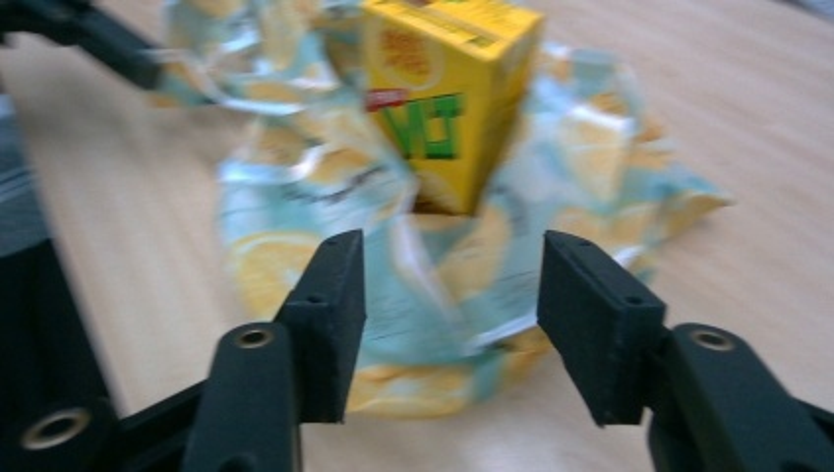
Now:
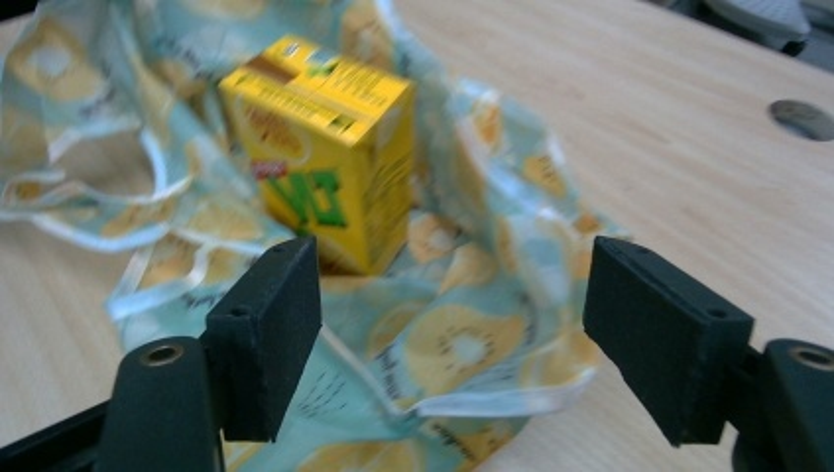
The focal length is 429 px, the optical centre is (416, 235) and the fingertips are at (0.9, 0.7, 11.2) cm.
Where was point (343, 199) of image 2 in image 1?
[460, 127]
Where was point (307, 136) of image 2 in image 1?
[441, 55]
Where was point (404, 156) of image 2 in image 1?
[515, 95]
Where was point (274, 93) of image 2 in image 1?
[412, 14]
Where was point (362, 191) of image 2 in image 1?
[481, 119]
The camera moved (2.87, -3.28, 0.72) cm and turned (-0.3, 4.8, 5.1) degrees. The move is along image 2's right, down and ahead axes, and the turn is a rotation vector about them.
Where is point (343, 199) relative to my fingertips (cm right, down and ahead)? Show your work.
Match in image 1: (460, 127)
Lens distortion: small
Corrected for the turn = (460, 127) rotated by (0.3, -4.8, -5.1) degrees = (414, 123)
Shift in y = 123 − 199 = -76 px
Pixels from centre = 123 − 235 = -112 px
Depth = (focal length × move down − pixels from centre × move ahead) ÷ shift = (429 × (-3.28) − (-112) × 0.72) ÷ (-76) = (-1407.12 − (-80.64)) ÷ (-76) = -1326.48 ÷ (-76) = 17.5 cm
Right of the camera = (x − centre x) × depth ÷ focal length = (343 − 416) × 17.5 ÷ 429 = -3.0 cm
Down from the camera = (y − centre y) × depth ÷ focal length = (199 − 235) × 17.5 ÷ 429 = -1.5 cm
From the fingertips = (right, down, depth) − fingertips = (-3.0, -1.5, 17.5) − (0.9, 0.7, 11.2) = (-3.9, -2.2, 6.3) cm
Is that point where the fingertips would close? no
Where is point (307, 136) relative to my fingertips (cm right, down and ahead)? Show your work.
Match in image 1: (441, 55)
Lens distortion: small
Corrected for the turn = (441, 55) rotated by (0.3, -4.8, -5.1) degrees = (389, 52)
Shift in y = 52 − 136 = -84 px
Pixels from centre = 52 − 235 = -183 px
Depth = (focal length × move down − pixels from centre × move ahead) ÷ shift = (429 × (-3.28) − (-183) × 0.72) ÷ (-84) = (-1407.12 − (-131.76)) ÷ (-84) = -1275.36 ÷ (-84) = 15.2 cm
Right of the camera = (x − centre x) × depth ÷ focal length = (307 − 416) × 15.2 ÷ 429 = -3.9 cm
Down from the camera = (y − centre y) × depth ÷ focal length = (136 − 235) × 15.2 ÷ 429 = -3.5 cm
From the fingertips = (right, down, depth) − fingertips = (-3.9, -3.5, 15.2) − (0.9, 0.7, 11.2) = (-4.8, -4.2, 4.0) cm
Is that point where the fingertips would close? no
